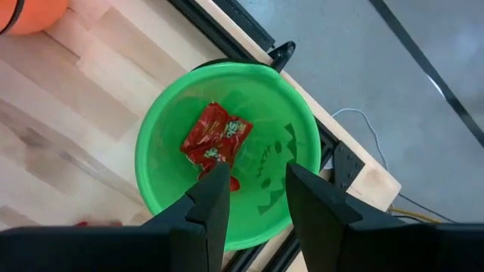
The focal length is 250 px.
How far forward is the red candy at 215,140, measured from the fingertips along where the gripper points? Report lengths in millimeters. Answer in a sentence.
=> Along the gripper's pointing direction, the red candy at 215,140 lies ahead of the fingertips by 206 millimeters.
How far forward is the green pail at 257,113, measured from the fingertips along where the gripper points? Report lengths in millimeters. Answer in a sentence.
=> Along the gripper's pointing direction, the green pail at 257,113 lies ahead of the fingertips by 198 millimeters.
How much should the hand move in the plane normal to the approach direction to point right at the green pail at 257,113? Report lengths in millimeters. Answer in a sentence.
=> Aligning the claw with the green pail at 257,113 in gripper coordinates takes 10 millimeters to the right and 28 millimeters down.
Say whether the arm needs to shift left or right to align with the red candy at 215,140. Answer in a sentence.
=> To bring the tool in line with the red candy at 215,140, nudge it left.
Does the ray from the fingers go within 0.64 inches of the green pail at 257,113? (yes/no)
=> no
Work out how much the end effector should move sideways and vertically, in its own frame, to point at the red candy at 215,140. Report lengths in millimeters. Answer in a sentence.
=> The in-plane displacement from the gripper axis to the red candy at 215,140 amounts to 44 millimeters to the left and 66 millimeters down.
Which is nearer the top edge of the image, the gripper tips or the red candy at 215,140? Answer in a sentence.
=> The red candy at 215,140 is nearer the top of the image than the gripper tips.
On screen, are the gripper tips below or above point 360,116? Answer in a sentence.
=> In the photo, the gripper tips are below point 360,116.
